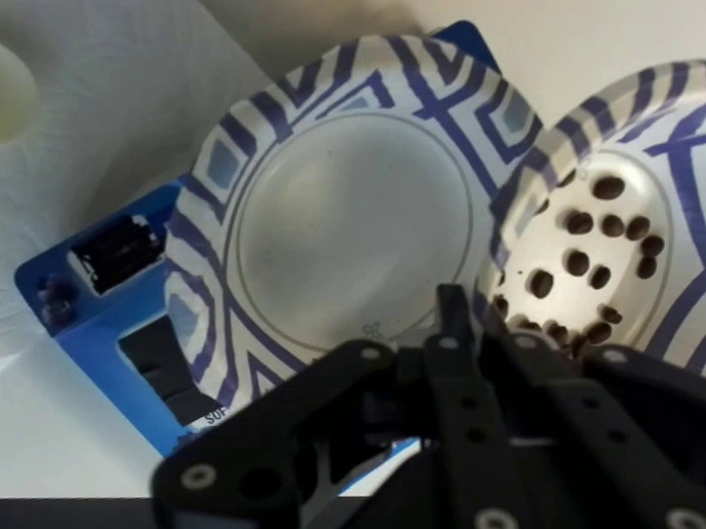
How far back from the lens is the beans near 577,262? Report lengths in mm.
Approximately 193 millimeters.

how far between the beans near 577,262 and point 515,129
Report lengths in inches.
Best guess: 2.1 inches.

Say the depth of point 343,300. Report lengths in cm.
I'd say 22.6 centimeters.

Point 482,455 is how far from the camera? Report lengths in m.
Close to 0.083 meters.

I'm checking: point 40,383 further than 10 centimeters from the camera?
yep

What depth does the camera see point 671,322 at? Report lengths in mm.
Roughly 206 millimeters from the viewpoint.

